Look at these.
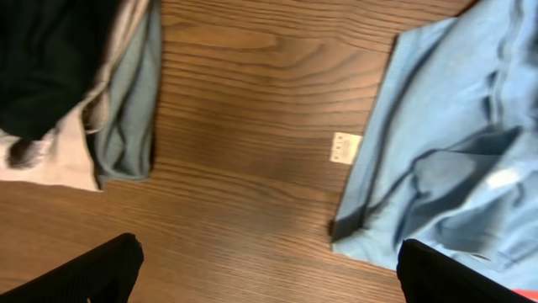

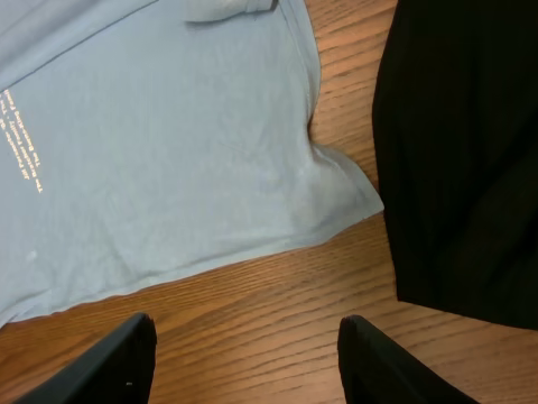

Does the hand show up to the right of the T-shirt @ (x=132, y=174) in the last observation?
Yes.

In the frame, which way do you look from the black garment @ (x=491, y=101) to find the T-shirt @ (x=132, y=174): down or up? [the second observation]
Down.

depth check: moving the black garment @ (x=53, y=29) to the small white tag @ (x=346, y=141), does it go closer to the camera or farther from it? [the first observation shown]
Farther.

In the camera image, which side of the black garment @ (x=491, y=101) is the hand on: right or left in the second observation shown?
Left.

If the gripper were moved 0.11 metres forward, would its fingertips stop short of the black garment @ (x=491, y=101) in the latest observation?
Yes.

